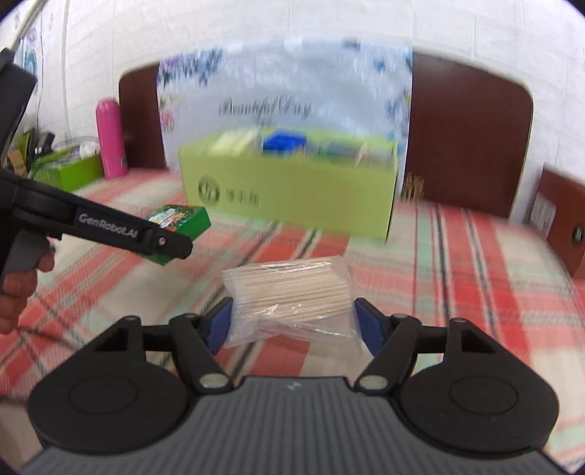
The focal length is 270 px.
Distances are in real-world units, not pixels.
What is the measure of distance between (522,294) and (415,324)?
0.255 m

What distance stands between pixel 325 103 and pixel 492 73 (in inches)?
11.13

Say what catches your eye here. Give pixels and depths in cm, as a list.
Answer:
- green tray (73, 171): 46.8 cm

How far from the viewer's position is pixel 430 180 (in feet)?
1.294

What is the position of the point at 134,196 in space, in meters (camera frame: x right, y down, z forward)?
(-0.292, -0.075, 0.436)

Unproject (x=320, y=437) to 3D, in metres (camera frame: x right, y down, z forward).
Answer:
(0.005, 0.037, 0.040)

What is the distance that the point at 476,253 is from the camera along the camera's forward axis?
28.4 centimetres

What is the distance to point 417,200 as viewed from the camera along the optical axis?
1.327ft

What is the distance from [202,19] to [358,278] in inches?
21.34

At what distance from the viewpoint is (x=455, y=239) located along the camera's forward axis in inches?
12.18

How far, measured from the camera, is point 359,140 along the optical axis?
0.399m

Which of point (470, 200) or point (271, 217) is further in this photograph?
point (470, 200)

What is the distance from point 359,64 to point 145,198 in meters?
0.413

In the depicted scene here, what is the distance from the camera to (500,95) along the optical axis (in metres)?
0.282

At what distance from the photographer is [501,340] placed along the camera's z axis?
180mm

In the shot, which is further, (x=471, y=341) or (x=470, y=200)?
(x=470, y=200)

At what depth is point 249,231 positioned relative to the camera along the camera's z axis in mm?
329

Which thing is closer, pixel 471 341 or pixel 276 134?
pixel 471 341
